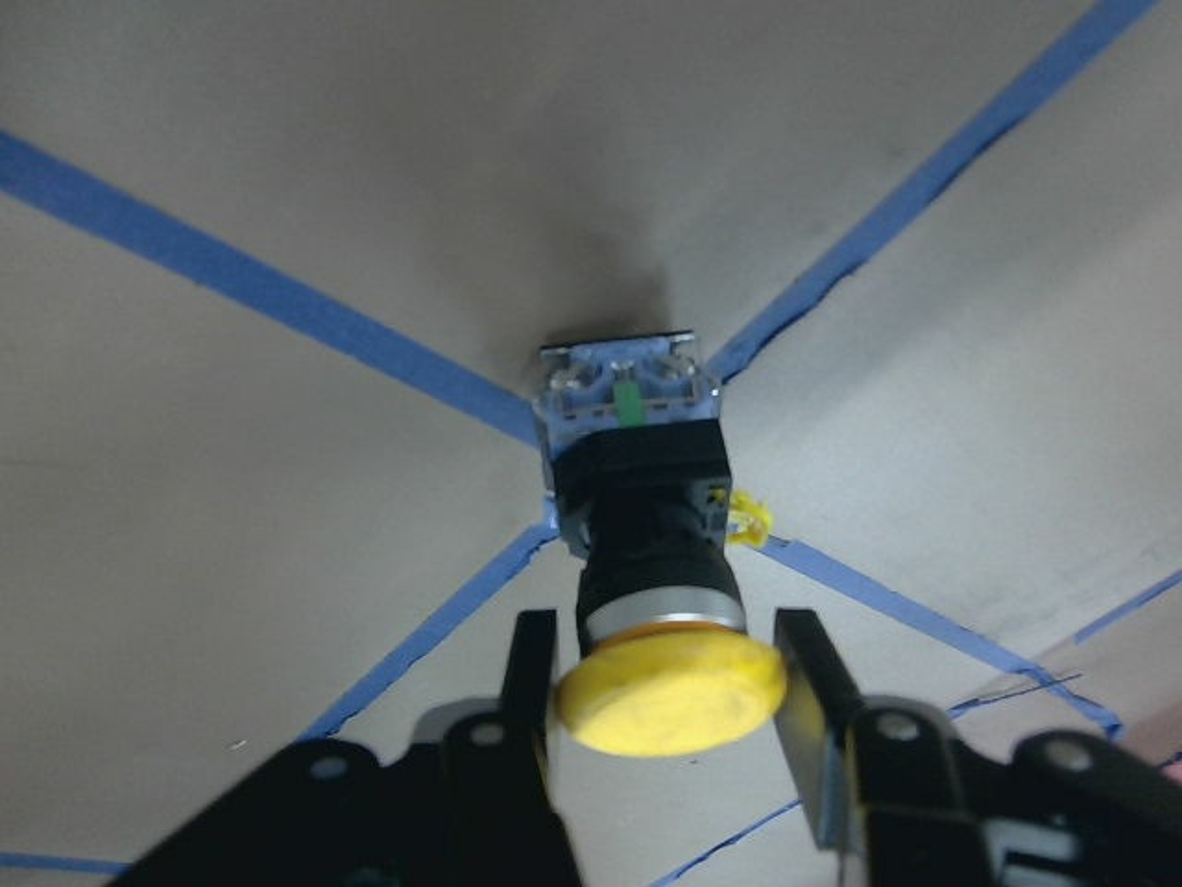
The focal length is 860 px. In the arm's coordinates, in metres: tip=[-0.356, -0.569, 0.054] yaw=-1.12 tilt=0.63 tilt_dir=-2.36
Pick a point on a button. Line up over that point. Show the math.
Button: pixel (649, 499)
Spot straight below the gripper: (668, 650)
Error right in the image ≈ -0.001 m
Error up in the image ≈ 0.028 m
Image right, in the arm's axes = (cos(yaw), sin(yaw)) = (cos(-1.12), sin(-1.12)) = (0.436, -0.900)
Image up, in the arm's axes = (-sin(yaw), cos(yaw)) = (0.900, 0.436)
Move = error right × image right + error up × image up = -0.001 × (0.436, -0.900) + 0.028 × (0.900, 0.436) = (0.025, 0.013) m
Target = tip + move = (-0.356, -0.569) + (0.025, 0.013) = (-0.331, -0.556) m
Distance to move = √(0.025² + 0.013²) = 0.028 m
Already lined up (within 0.02 m)? 0.028 ≥ 0.02, so no
